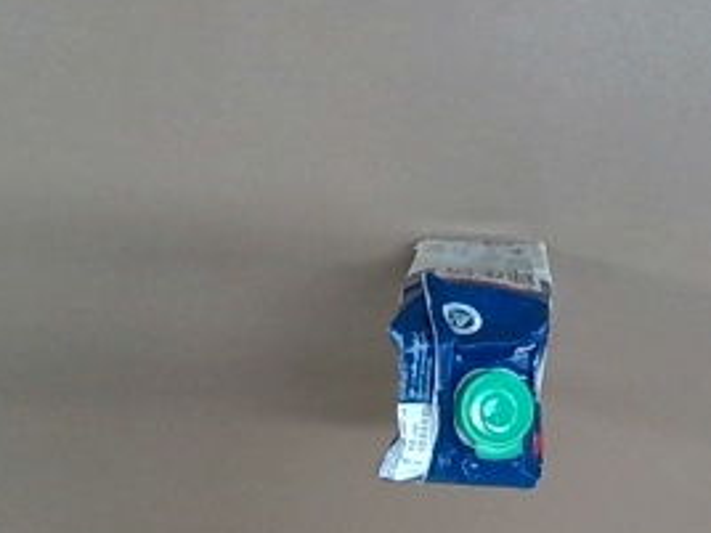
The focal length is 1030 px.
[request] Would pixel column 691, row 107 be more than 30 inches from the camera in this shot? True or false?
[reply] false
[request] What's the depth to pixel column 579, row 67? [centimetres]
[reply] 57.2 centimetres
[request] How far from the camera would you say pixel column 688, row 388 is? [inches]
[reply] 23.3 inches
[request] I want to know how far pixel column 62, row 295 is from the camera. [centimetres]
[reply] 63.7 centimetres
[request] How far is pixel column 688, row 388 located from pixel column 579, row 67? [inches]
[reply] 7.9 inches
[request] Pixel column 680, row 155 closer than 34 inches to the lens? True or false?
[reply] true
